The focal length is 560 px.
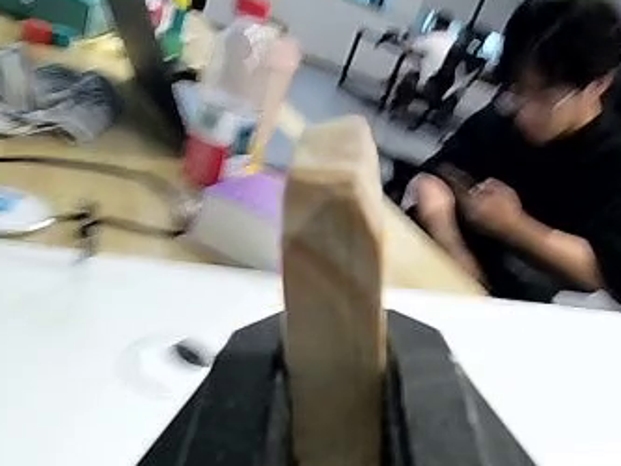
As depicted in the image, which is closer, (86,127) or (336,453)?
(336,453)

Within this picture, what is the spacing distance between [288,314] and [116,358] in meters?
0.307

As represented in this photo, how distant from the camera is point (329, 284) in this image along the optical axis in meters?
0.066

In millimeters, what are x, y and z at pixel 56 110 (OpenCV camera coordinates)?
(-273, -130, 626)

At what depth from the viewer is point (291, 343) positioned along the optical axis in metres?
0.069

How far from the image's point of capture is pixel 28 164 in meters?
0.522

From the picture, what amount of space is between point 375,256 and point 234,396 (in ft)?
0.081

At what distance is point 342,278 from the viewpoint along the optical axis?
66 mm

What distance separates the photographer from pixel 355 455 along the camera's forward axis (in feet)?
0.241

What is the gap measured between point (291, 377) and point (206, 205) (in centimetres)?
45.7

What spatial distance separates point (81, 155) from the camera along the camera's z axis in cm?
57.8

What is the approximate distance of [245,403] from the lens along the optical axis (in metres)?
0.067

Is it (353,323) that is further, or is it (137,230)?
(137,230)

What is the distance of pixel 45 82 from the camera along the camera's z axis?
2.227 ft

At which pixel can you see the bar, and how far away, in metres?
[332,250], 0.065 metres

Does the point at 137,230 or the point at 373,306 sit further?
the point at 137,230

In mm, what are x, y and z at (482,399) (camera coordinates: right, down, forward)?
(21, 20, 67)

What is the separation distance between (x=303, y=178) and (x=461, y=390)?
0.106 ft
